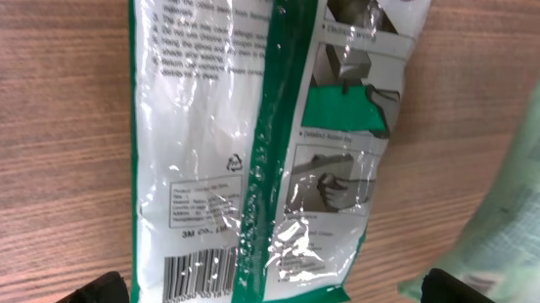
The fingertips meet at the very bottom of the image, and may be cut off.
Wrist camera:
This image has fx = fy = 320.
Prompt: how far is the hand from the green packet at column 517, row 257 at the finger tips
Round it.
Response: approx. 9 cm

